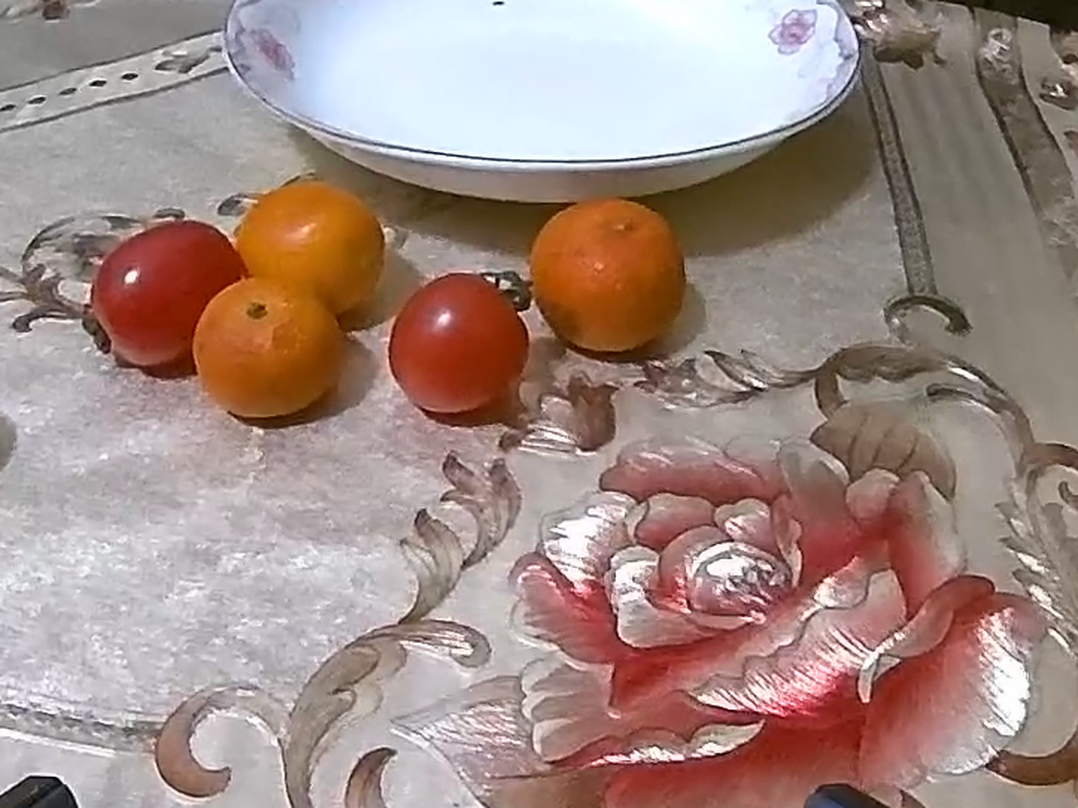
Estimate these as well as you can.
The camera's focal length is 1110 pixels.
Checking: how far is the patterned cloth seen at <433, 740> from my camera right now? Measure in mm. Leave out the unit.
184
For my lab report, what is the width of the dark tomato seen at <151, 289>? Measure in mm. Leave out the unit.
35
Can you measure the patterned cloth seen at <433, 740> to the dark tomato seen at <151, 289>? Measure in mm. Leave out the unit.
117
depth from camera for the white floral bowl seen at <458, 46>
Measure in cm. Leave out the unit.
33.0
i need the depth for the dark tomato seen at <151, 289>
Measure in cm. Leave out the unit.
23.0
